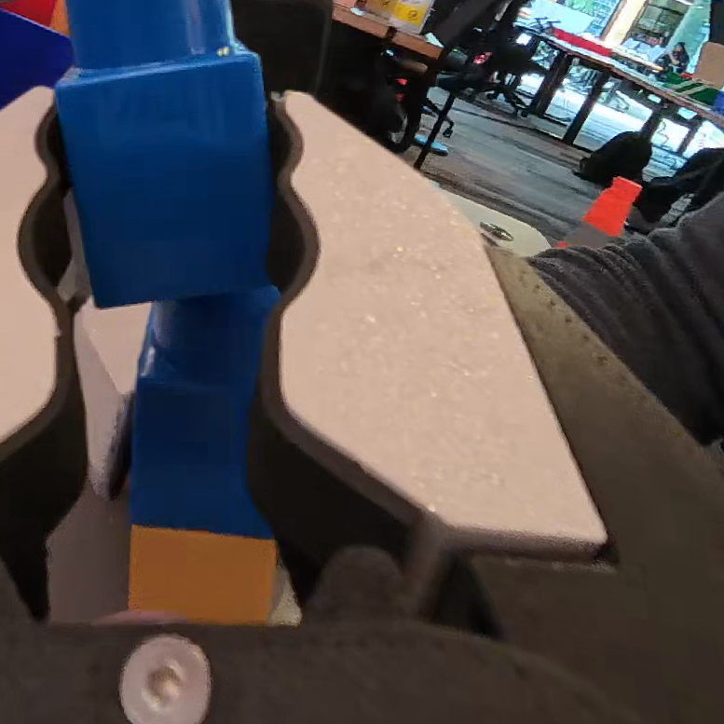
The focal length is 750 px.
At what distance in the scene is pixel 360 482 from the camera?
0.238 feet

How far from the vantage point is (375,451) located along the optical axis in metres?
0.075

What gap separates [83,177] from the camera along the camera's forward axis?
0.107 m

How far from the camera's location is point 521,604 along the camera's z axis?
6.9cm

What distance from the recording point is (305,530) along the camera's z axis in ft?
0.263

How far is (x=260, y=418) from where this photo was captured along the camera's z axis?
78mm

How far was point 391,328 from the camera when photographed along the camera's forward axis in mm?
86
